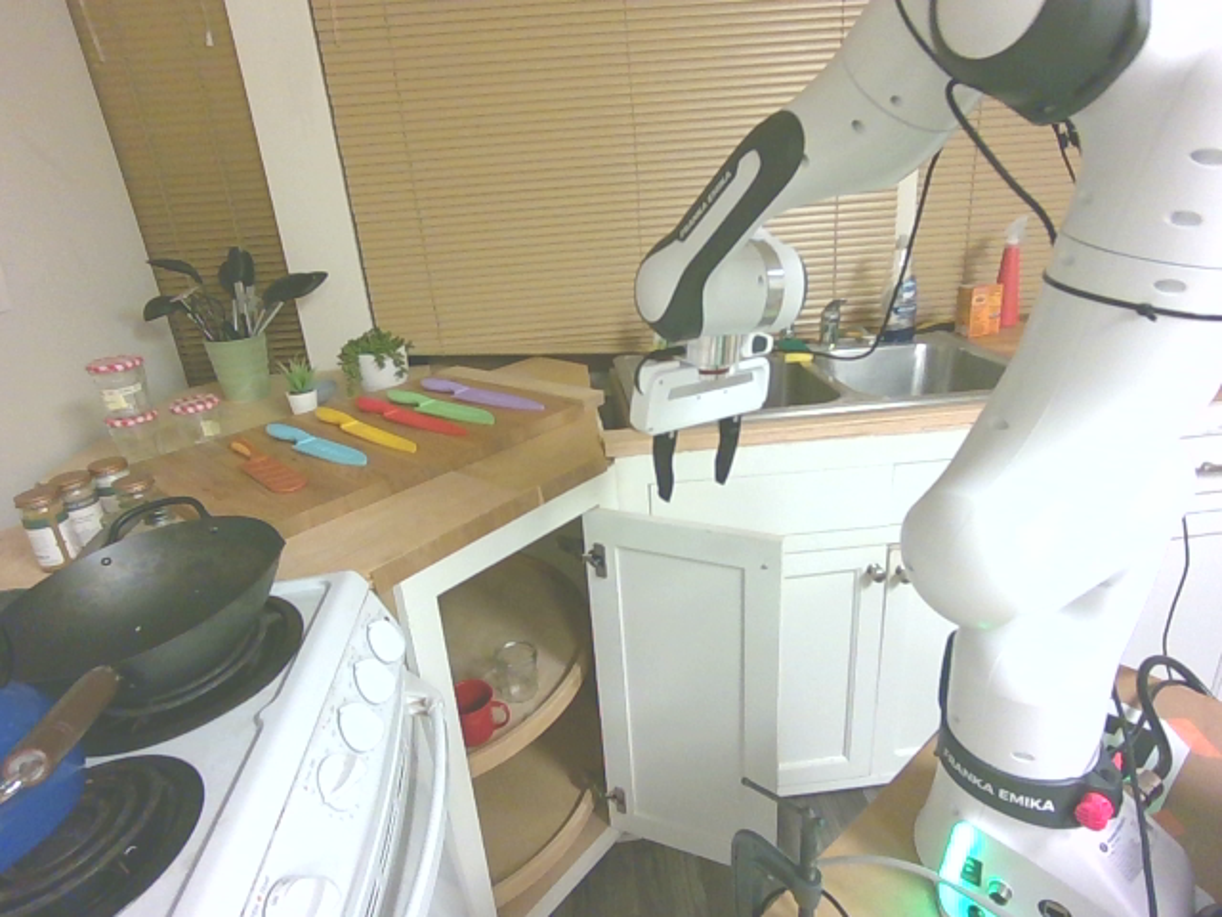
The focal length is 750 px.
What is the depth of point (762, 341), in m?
0.911
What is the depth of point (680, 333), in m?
0.741
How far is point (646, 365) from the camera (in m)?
0.857
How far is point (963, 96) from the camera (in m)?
0.527
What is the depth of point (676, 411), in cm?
88.8
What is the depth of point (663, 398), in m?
0.869
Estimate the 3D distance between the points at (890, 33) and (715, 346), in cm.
38.8
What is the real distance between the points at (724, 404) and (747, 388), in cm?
4.0
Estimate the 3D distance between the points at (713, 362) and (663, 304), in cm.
15.9
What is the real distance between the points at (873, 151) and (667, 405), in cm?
37.5
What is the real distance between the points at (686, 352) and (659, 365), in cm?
3.5
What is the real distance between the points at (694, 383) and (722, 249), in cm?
24.7
